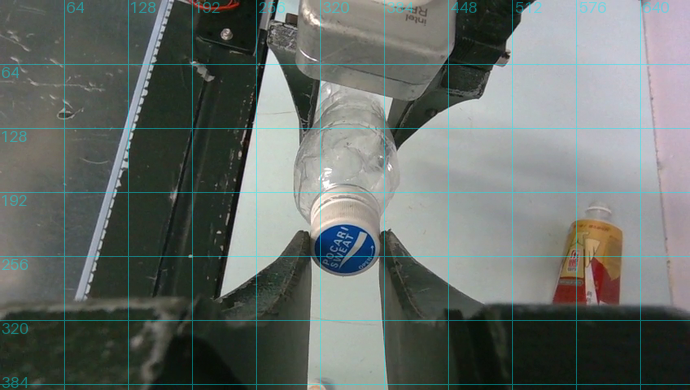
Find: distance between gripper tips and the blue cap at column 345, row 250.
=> approx. 1.3 centimeters
